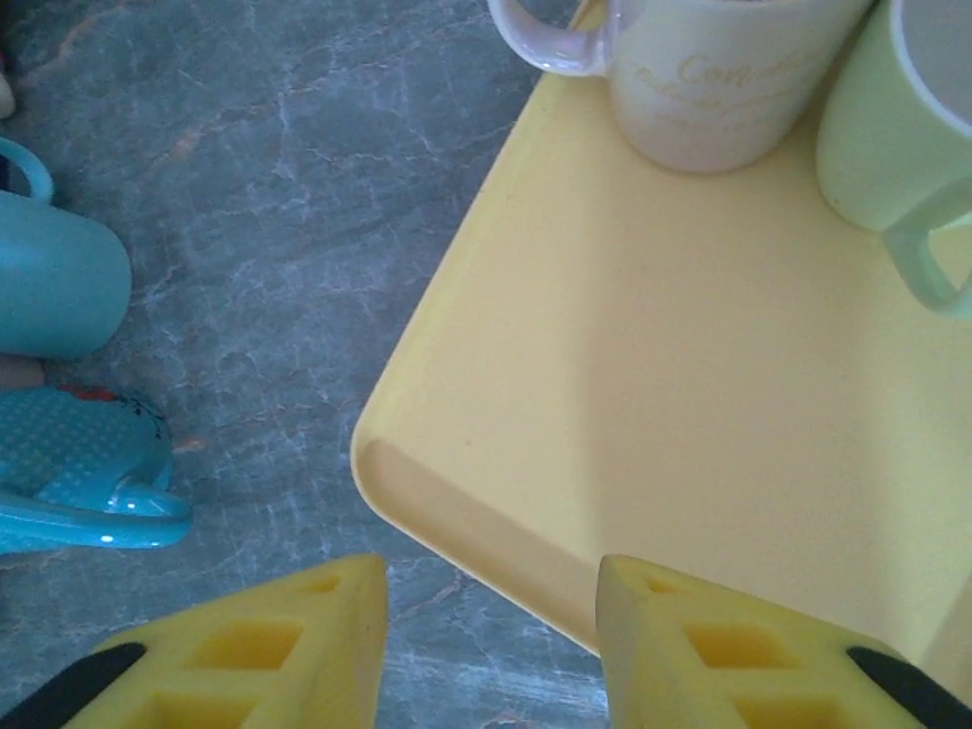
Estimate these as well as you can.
Give the up/down error between the gripper's forward axis and the mug @ <714, 79>, measured in the wrist camera view. Report lengths in m. A rough figure will do. -> up 0.07 m
What's the left-right separation from the fingertips to the yellow tray @ <687, 372>? Report lengths in m. A rough figure will do. -> right 0.08 m
Figure out whether the mug @ <714, 79> lies left or right of the hand. -> right
how far is the yellow tray @ <687, 372> in front of gripper along the direction its pointing
Report lengths in m. A rough figure will do. -> about 0.16 m
The pale blue cup @ <85, 451> — depth? Report lengths in m. A rough figure will do. -> about 0.27 m
Along the gripper's pointing direction, how far is the fingertip plane from the mug @ <714, 79>? Report lengths in m. A rough figure will do. -> about 0.14 m
